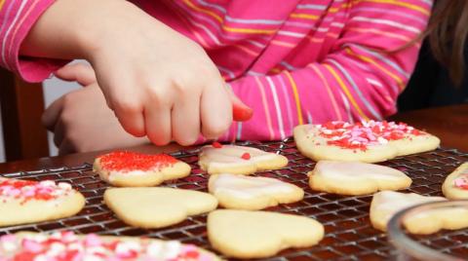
please estimate depth for the cookie with pink icing at <362, 140>
Measure in millimeters. No need to be exact. Return JSON.
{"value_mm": 728}

How long does the cookie with pink icing at <362, 140> measure from end to end in millimeters? No need to be exact. Return JSON.
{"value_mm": 90}

